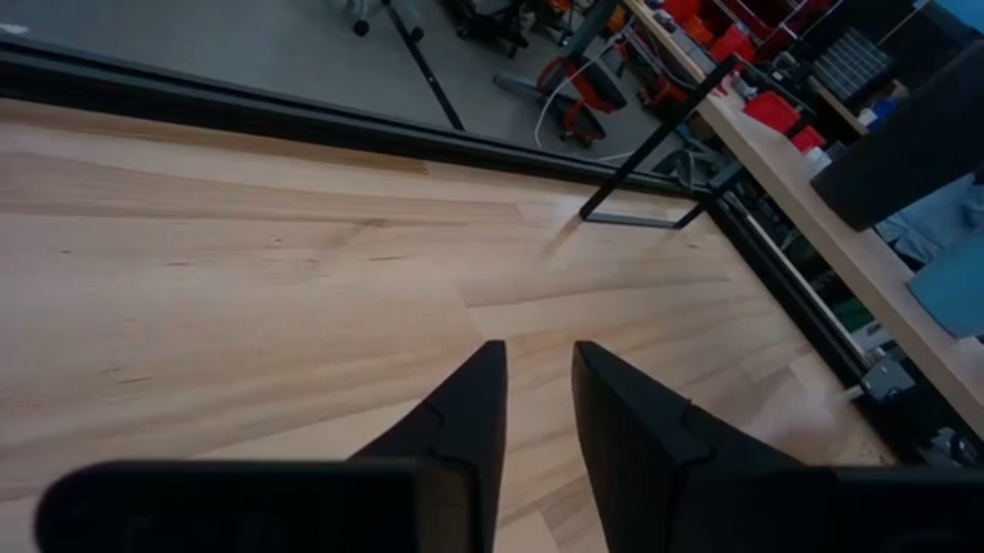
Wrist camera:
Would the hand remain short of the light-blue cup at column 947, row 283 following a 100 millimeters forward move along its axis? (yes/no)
Yes.
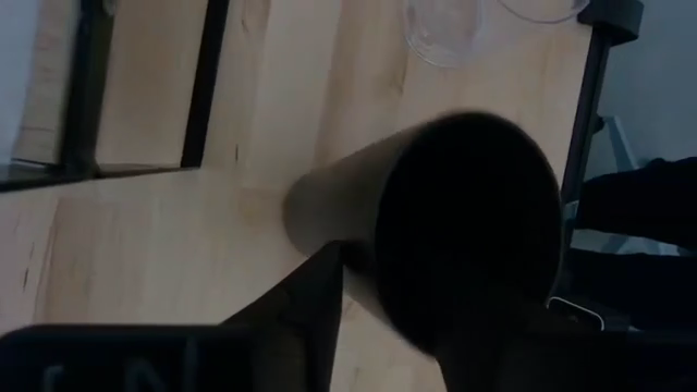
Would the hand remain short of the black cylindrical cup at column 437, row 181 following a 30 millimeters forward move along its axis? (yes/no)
Yes.
